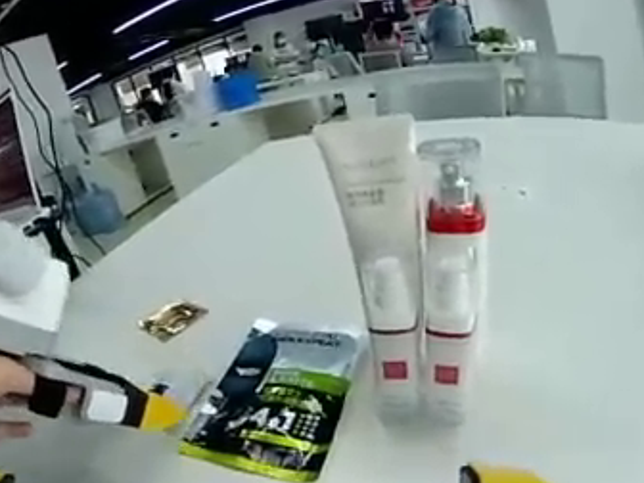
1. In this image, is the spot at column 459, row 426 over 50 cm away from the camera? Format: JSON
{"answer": false}
